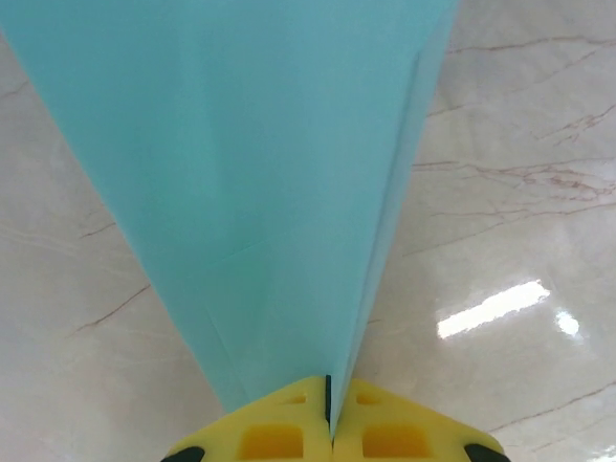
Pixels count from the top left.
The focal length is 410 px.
what in-plane offset gets the end effector aligned with the teal paper plane at (272,181) in the wrist cam view
1.3 centimetres left / 4.6 centimetres up
How far ahead, along the approach direction, is the teal paper plane at (272,181) from the gripper fingers?
~1.7 centimetres
